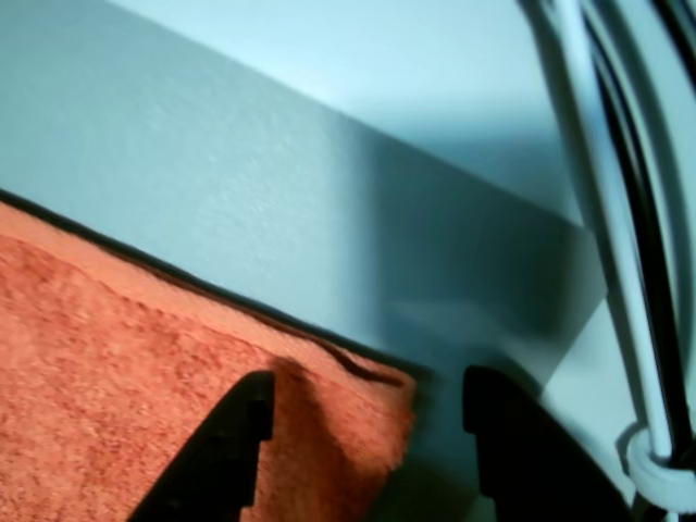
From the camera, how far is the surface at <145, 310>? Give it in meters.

0.083 meters

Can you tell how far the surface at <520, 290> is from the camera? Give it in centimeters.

8.5 centimeters

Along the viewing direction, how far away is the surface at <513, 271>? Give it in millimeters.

84 millimeters

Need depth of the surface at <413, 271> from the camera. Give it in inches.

3.4 inches

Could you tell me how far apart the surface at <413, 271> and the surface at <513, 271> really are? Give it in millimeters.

22 millimeters

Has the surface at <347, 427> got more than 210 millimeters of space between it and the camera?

No

